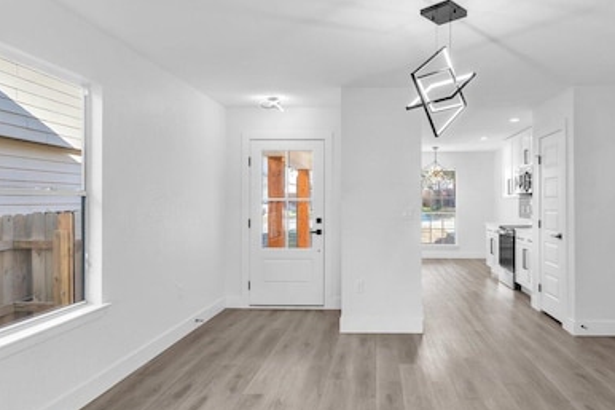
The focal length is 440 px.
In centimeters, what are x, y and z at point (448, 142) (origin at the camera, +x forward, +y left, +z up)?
(846, -285, 125)

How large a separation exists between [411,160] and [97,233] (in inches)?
112

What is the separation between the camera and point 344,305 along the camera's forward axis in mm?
4495

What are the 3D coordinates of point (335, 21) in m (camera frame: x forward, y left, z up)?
(2.90, -0.20, 1.21)

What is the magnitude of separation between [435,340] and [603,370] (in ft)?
4.76

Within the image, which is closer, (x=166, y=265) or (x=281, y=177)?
(x=166, y=265)

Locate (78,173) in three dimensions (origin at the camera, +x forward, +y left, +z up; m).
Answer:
(3.26, 1.54, 0.22)

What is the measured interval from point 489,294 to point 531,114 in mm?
2651

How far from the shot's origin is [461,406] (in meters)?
2.75

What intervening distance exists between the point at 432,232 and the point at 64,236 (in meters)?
8.53

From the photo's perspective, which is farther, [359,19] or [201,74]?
[201,74]

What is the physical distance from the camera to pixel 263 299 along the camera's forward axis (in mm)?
5614

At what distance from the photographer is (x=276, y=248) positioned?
5.61m

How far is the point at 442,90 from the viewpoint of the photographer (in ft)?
14.8

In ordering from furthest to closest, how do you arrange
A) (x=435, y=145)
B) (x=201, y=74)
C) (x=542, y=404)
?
(x=435, y=145)
(x=201, y=74)
(x=542, y=404)

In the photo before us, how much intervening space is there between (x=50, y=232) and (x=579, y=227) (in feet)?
14.8

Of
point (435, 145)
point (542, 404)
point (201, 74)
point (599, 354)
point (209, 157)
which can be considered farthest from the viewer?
point (435, 145)

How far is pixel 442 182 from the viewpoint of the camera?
10206mm

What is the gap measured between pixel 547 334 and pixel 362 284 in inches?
77.3

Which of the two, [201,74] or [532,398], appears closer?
[532,398]

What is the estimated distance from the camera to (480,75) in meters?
3.95

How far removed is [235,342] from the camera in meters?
4.33

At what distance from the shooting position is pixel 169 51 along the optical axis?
372 cm
